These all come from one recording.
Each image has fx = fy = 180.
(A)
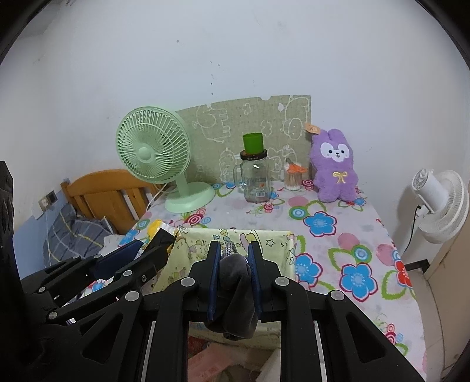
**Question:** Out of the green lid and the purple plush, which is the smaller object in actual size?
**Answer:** The green lid.

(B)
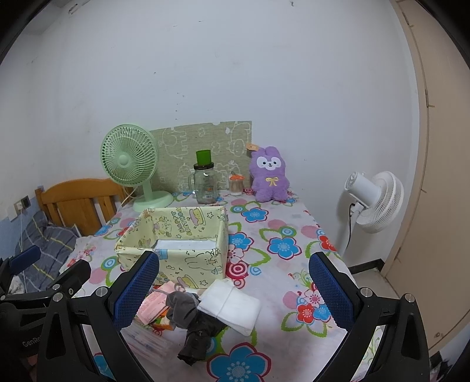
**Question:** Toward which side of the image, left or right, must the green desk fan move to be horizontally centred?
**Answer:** Right.

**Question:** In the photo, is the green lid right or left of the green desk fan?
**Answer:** Right.

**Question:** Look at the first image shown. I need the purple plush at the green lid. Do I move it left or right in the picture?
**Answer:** Left.

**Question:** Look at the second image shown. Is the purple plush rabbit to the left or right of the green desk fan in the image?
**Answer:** Right.

